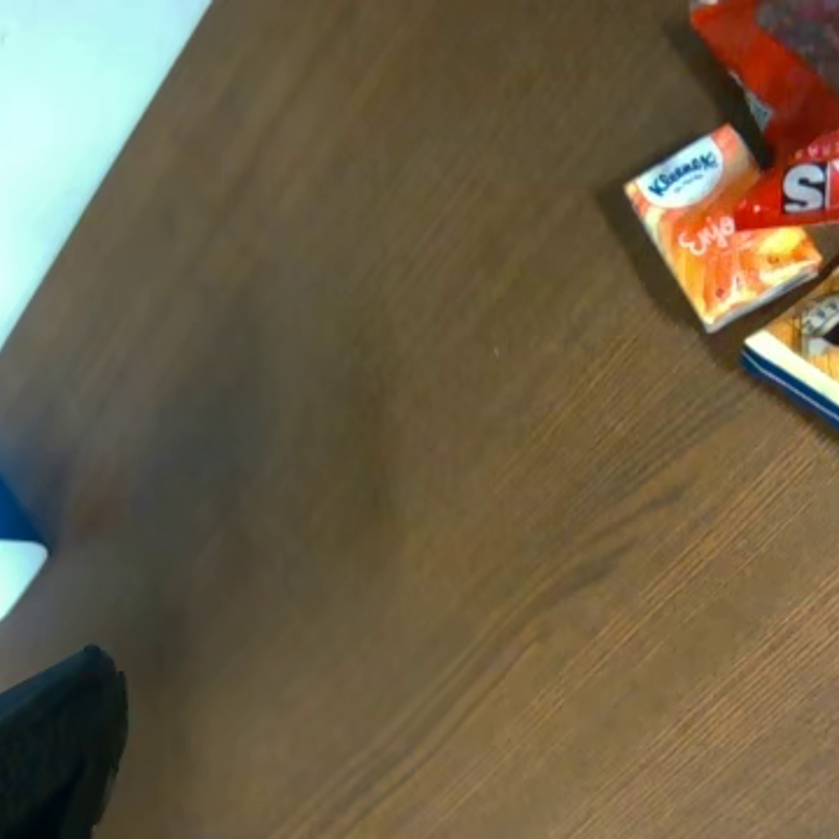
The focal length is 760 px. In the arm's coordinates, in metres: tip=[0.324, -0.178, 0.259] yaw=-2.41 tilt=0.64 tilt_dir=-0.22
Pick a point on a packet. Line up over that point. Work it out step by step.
Packet: at (735, 266)
Spot straight below the gripper: (721, 539)
Gap right in the picture ≈ 0.011 m
Gap up in the picture ≈ 0.115 m
Picture right, in the arm's axes = (cos(yaw), sin(yaw)) = (cos(-2.41), sin(-2.41)) = (-0.744, -0.668)
Picture up, in the arm's axes = (-sin(yaw), cos(yaw)) = (0.668, -0.744)
Move = gap right * picture right + gap up * picture up = 0.011 * (-0.744, -0.668) + 0.115 * (0.668, -0.744) = (0.069, -0.093) m
New position = tip + move = (0.324, -0.178) + (0.069, -0.093) = (0.393, -0.271) m
Distance to move = sqrt(0.069^2 + (-0.093)^2) = 0.116 m
Lined up before moving (within 0.02 m)? 0.116 >= 0.02, so no
